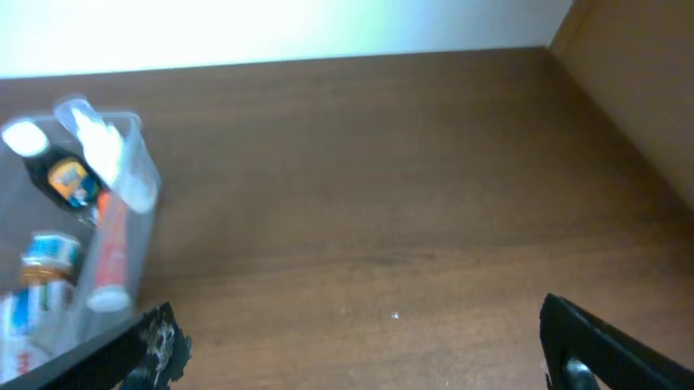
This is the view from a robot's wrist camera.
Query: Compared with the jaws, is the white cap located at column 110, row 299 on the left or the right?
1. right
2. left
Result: 2. left
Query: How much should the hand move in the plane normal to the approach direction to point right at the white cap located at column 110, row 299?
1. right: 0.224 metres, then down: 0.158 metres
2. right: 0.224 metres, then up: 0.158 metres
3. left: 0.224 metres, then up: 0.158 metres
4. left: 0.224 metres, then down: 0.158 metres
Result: 4. left: 0.224 metres, then down: 0.158 metres
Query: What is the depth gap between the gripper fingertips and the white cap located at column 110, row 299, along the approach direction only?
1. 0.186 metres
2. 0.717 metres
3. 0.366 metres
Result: 1. 0.186 metres
